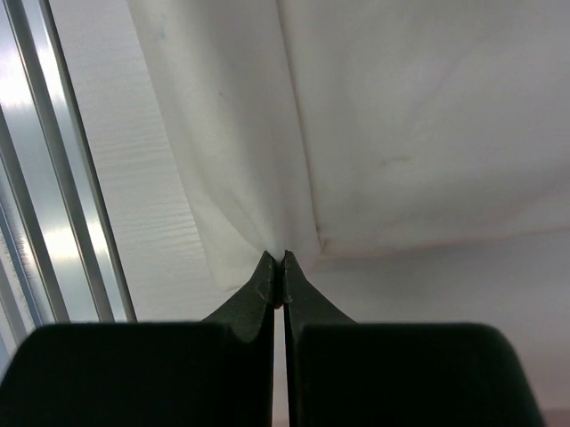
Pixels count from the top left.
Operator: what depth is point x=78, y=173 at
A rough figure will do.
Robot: Approximately 19 centimeters.
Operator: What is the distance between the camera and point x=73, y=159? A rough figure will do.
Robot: Approximately 19 centimeters.
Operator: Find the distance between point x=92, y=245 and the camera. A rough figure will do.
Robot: Approximately 20 centimeters.
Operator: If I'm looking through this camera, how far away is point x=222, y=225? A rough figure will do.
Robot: Approximately 17 centimeters.
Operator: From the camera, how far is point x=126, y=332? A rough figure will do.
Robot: Approximately 3 centimeters.
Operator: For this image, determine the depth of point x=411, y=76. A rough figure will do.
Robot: Approximately 16 centimeters.
